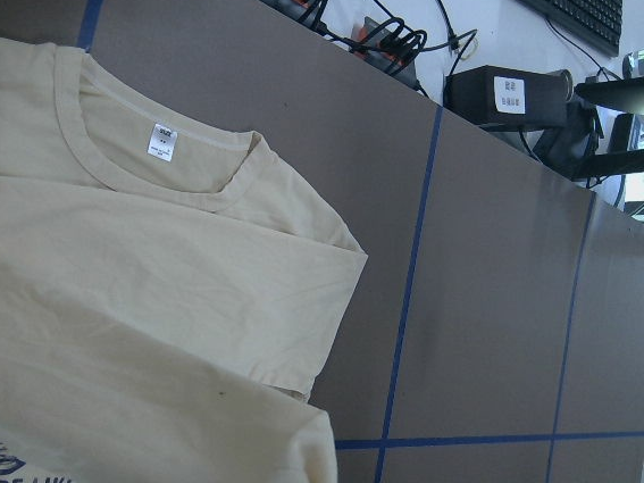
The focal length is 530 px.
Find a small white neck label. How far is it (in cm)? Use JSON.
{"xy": [162, 140], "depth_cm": 42.9}
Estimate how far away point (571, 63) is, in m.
1.00
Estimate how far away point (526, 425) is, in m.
0.79
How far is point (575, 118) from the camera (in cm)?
95.6
